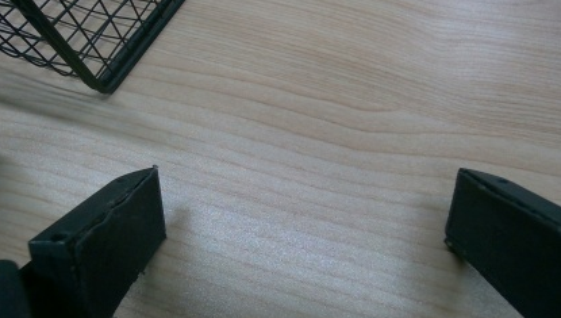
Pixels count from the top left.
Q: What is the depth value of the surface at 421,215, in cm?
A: 9.6
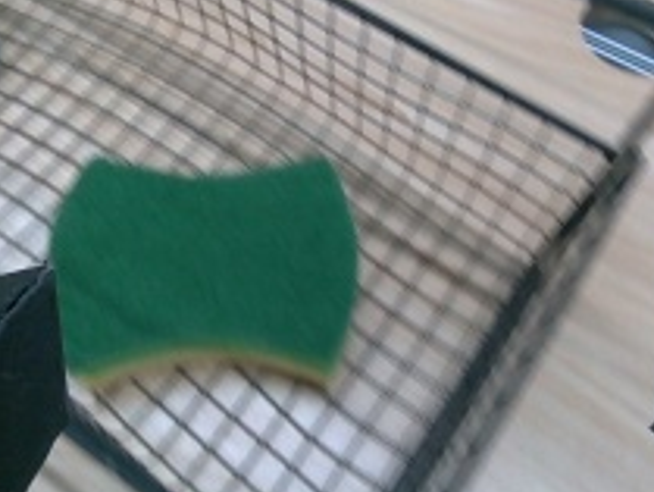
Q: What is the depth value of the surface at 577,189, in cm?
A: 27.0
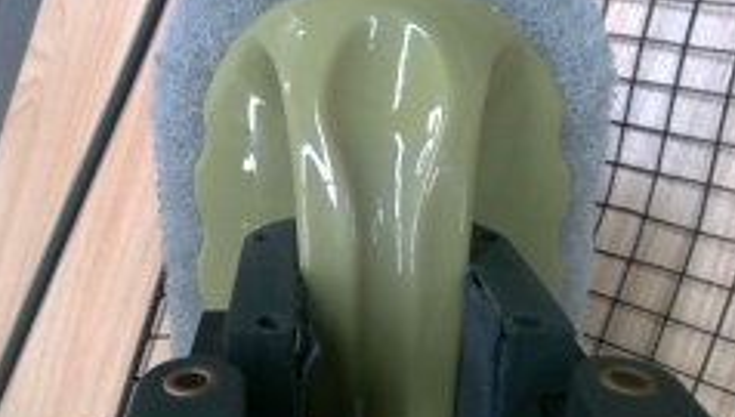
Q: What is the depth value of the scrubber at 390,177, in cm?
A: 8.7
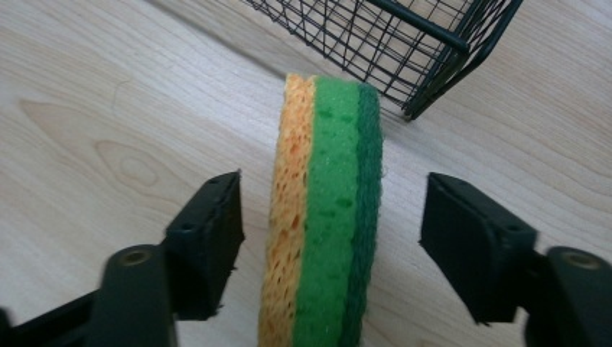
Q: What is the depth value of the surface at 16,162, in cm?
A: 18.9
